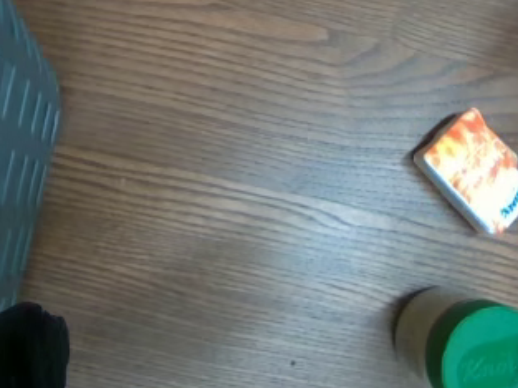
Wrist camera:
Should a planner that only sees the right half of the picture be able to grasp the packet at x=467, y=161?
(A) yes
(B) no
A
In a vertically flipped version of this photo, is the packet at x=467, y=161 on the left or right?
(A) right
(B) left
A
